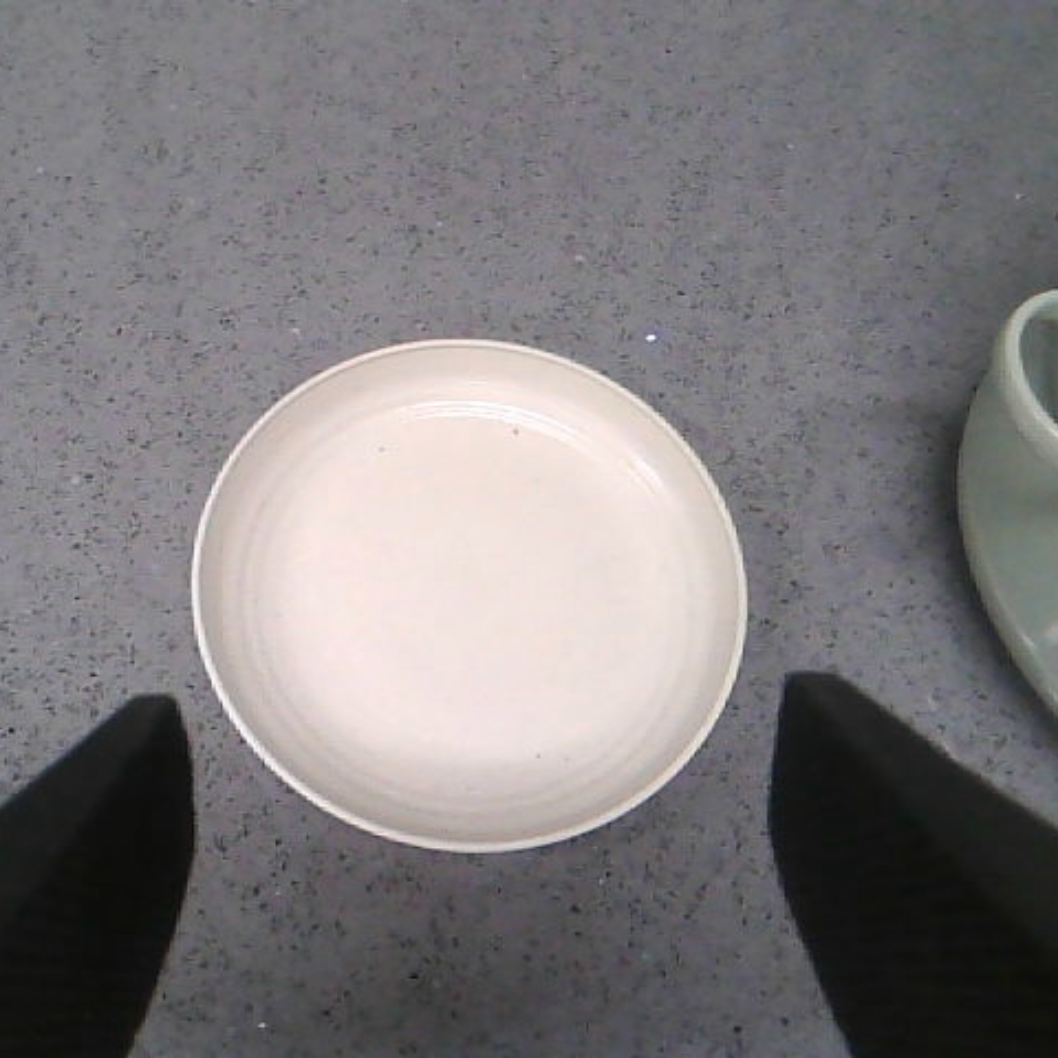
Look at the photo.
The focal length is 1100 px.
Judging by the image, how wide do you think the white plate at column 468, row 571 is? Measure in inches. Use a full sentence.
The real width of the white plate at column 468, row 571 is roughly 7.5 inches.
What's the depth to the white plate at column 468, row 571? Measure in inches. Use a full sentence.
By my estimate, the white plate at column 468, row 571 is 15.9 inches from the camera.
